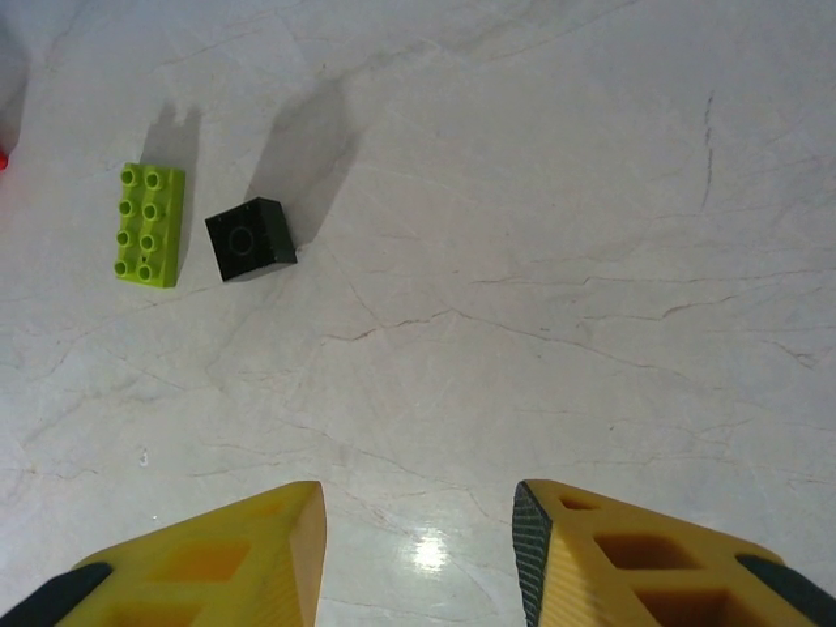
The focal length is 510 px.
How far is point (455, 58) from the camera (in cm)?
22.8
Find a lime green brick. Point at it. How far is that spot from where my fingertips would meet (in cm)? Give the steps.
Where the fingertips would meet: at (420, 508), depth: about 9.3 cm
Lime green brick: at (152, 188), depth: about 26.2 cm
Ahead = object depth - fingertip depth = 26.2 - 9.3 = 16.9 cm
Right of the fingertips: about -13.5 cm
Down from the fingertips: about -10.0 cm
Total distance = sqrt(ahead^2 + right^2 + down^2) = sqrt(16.9^2 + (-13.5)^2 + (-10.0)^2) = 23.8 cm
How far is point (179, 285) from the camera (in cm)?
28.0
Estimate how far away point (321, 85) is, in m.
0.246
